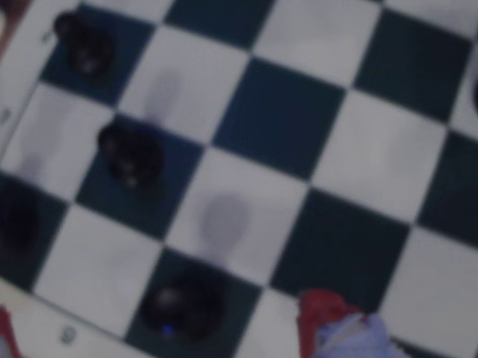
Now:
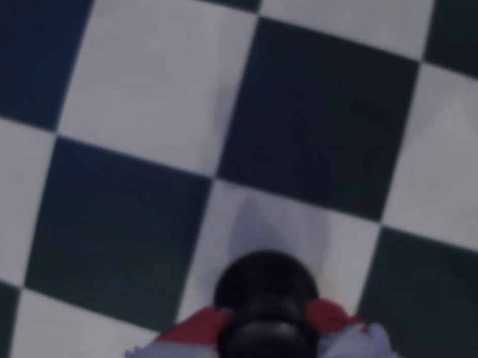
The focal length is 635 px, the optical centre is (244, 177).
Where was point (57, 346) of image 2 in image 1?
[176, 60]
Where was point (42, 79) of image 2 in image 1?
out of view
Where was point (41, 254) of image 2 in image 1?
[179, 7]
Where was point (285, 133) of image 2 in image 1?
out of view
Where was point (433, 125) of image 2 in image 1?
out of view
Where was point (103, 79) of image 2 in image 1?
out of view
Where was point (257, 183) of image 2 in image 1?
out of view
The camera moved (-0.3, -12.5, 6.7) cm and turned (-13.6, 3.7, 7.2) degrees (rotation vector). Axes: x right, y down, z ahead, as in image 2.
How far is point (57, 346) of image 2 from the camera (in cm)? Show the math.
Same point in image 1: (176, 60)
Lens distortion: too large to triangulate
Depth ~ 13.3 cm
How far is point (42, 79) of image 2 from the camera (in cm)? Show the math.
Same point in image 1: out of view, so can't triangulate
Depth ~ 13.1 cm
